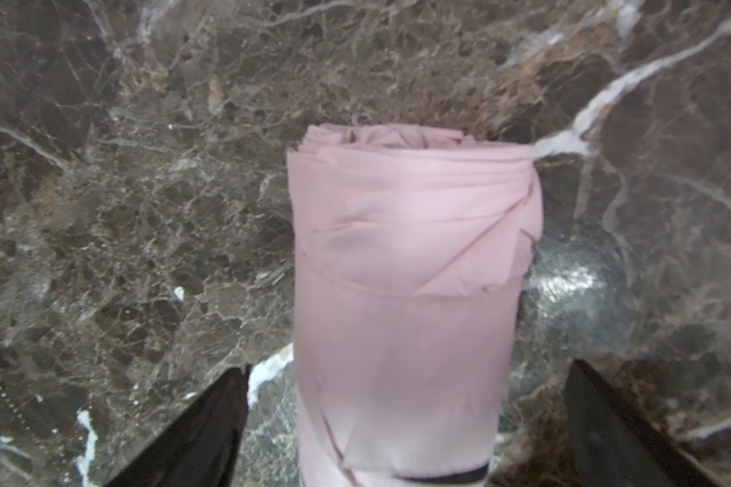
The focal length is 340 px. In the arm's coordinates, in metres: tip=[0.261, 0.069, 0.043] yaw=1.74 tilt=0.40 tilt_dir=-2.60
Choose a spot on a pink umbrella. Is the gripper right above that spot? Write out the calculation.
Pink umbrella: pixel (401, 388)
Spot straight below the gripper: (407, 391)
Error right in the picture ≈ 0.000 m
Error up in the picture ≈ 0.007 m
Picture right, in the arm's axes = (cos(yaw), sin(yaw)) = (cos(1.74), sin(1.74)) = (-0.168, 0.986)
Picture up, in the arm's axes = (-sin(yaw), cos(yaw)) = (-0.986, -0.168)
Move = error right * picture right + error up * picture up = 0.000 * (-0.168, 0.986) + 0.007 * (-0.986, -0.168) = (-0.007, -0.001) m
Goal = tip + move = (0.261, 0.069) + (-0.007, -0.001) = (0.254, 0.068) m
Length of the move = sqrt((-0.007)^2 + (-0.001)^2) = 0.007 m
Lined up (within 0.02 m)? 0.007 < 0.02, so yes
